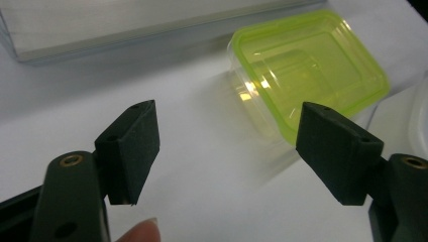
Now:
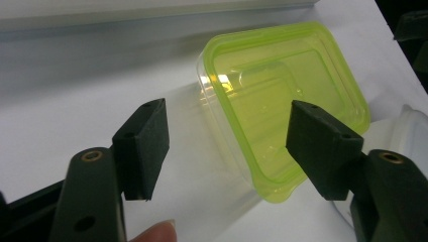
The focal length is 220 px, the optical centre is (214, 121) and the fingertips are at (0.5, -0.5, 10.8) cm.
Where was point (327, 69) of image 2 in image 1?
[342, 47]
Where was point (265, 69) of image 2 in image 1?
[286, 52]
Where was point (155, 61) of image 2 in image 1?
[196, 56]
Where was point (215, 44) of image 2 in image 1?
[239, 35]
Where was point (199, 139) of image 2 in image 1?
[235, 113]
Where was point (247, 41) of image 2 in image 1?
[267, 29]
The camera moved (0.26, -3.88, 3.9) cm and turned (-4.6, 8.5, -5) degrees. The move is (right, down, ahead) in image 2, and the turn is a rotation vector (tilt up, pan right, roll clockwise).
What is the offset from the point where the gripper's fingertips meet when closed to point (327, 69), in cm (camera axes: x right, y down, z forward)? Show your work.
Same point in image 1: (342, 47)
Lens distortion: small
Without the rotation = (342, 47) rotated by (4.6, -8.5, 5) degrees = (311, 43)
Parallax in y = 43 - 69 = -26 px
Pixels from centre = 43 - 121 = -78 px
Depth = (focal length * move down - pixels from centre * move ahead) / parallax = (220 * (-3.88) - (-78) * 3.9) / (-26) = (-853.6 - (-304.2)) / (-26) = -549.4 / (-26) = 21.1 cm
Right of the camera = (x - centre x) * depth / focal length = (327 - 214) * 21.1 / 220 = 10.8 cm
Down from the camera = (y - centre y) * depth / focal length = (69 - 121) * 21.1 / 220 = -5.0 cm
Offset = (right, down, depth) - fingertips = (10.8, -5.0, 21.1) - (0.5, -0.5, 10.8) = (10.3, -4.5, 10.3) cm
Would closing now pinch that exact spot? no
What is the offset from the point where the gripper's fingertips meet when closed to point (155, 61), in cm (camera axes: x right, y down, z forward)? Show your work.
Same point in image 1: (196, 56)
Lens distortion: small
Without the rotation = (196, 56) rotated by (4.6, -8.5, 5) degrees = (168, 32)
Parallax in y = 32 - 61 = -29 px
Pixels from centre = 32 - 121 = -89 px
Depth = (focal length * move down - pixels from centre * move ahead) / parallax = (220 * (-3.88) - (-89) * 3.9) / (-29) = (-853.6 - (-347.1)) / (-29) = -506.5 / (-29) = 17.5 cm
Right of the camera = (x - centre x) * depth / focal length = (155 - 214) * 17.5 / 220 = -4.7 cm
Down from the camera = (y - centre y) * depth / focal length = (61 - 121) * 17.5 / 220 = -4.8 cm
Offset = (right, down, depth) - fingertips = (-4.7, -4.8, 17.5) - (0.5, -0.5, 10.8) = (-5.2, -4.3, 6.7) cm
Would closing now pinch that exact spot? no
